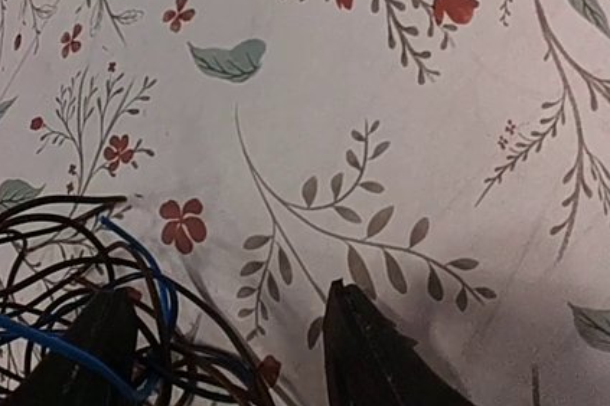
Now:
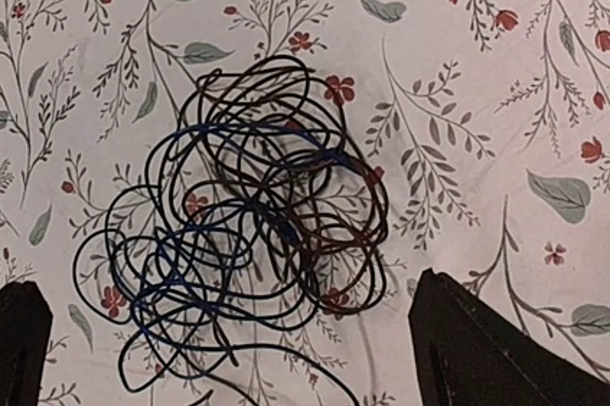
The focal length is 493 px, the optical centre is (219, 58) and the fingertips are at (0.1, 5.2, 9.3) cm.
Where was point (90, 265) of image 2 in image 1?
out of view
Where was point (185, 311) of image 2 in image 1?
out of view
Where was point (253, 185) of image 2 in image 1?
out of view
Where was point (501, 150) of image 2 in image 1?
[506, 279]
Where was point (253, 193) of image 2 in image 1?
out of view
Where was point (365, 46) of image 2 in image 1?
[210, 136]
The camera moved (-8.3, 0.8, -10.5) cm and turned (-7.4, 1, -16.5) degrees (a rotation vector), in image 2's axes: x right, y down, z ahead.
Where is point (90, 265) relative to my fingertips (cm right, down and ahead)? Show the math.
In image 1: out of view, so can't triangulate
Depth by eye ≈ 26.3 cm
Right of the camera ≈ -7.6 cm
Down from the camera ≈ 12.1 cm
From the fingertips = (right, down, depth) - fingertips = (-7.6, 12.1, 26.3) - (0.1, 5.2, 9.3) = (-7.7, 6.9, 17.0) cm
Would the fingertips close on that exact spot? no
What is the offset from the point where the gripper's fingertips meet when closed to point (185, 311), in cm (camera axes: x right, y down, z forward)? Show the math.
In image 1: out of view, so can't triangulate
Depth by eye ≈ 22.9 cm
Right of the camera ≈ -1.8 cm
Down from the camera ≈ 13.0 cm
From the fingertips = (right, down, depth) - fingertips = (-1.8, 13.0, 22.9) - (0.1, 5.2, 9.3) = (-1.9, 7.8, 13.6) cm
Would the fingertips close on that exact spot? no
